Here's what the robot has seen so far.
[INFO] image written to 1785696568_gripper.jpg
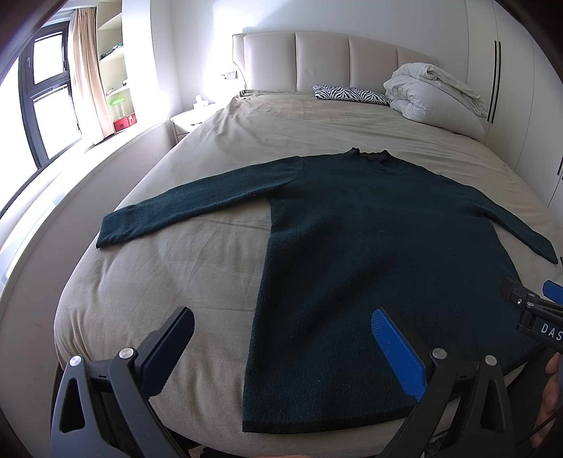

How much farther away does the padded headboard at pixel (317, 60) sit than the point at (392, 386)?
Looks like 1075 millimeters.
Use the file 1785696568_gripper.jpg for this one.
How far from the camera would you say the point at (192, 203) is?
Maybe 321 millimeters.
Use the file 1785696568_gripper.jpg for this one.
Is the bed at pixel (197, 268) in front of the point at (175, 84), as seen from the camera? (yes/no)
yes
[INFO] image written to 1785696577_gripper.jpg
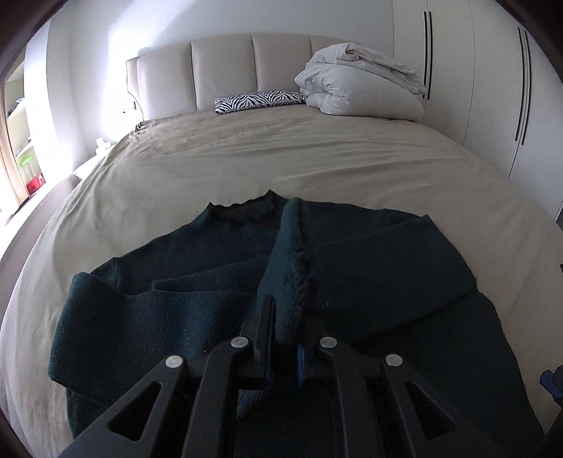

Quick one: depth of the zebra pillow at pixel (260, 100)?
Close to 1091 millimeters.
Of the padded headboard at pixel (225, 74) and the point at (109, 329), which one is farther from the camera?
The padded headboard at pixel (225, 74), I'd say.
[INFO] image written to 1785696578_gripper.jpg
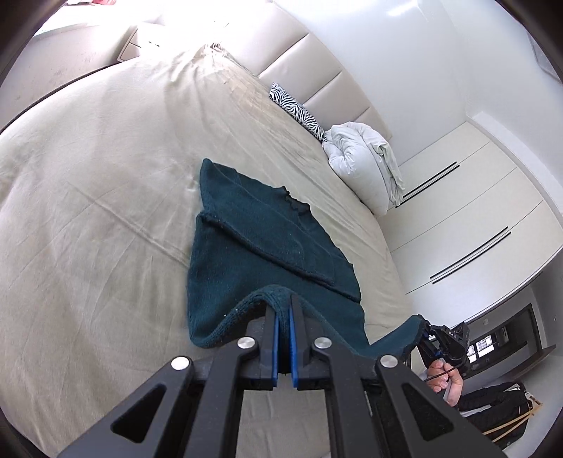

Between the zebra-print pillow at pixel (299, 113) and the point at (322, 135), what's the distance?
Roughly 254 millimeters in a straight line.
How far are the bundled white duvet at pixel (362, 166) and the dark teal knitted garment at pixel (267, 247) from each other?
roughly 1075 millimeters
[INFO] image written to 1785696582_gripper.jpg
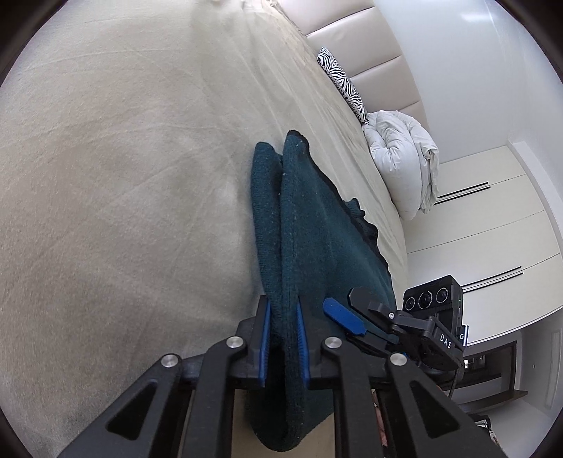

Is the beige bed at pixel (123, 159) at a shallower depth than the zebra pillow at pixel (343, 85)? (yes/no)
yes
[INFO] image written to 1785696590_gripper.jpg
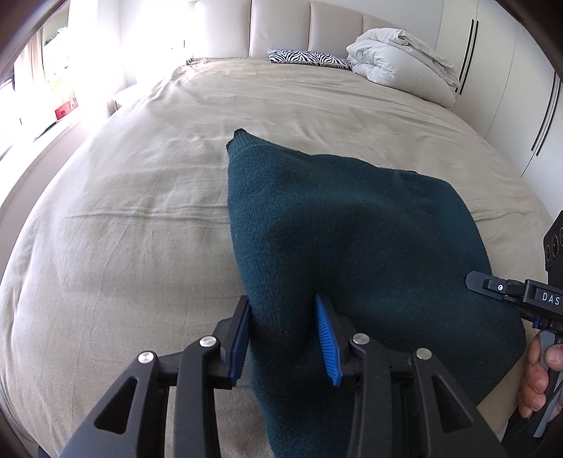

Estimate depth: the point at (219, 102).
The camera is 353 millimeters from the point at (219, 102).
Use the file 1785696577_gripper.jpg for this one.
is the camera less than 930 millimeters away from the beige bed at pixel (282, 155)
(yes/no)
yes
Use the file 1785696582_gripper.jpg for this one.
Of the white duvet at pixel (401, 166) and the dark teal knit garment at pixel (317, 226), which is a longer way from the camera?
The white duvet is the farther one.
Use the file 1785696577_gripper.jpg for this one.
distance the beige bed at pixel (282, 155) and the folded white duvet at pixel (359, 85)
Estimated: 662 millimeters.
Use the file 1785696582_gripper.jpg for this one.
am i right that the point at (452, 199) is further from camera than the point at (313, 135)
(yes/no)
yes
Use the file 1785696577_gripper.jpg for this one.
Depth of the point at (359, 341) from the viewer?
The depth is 162 millimeters.
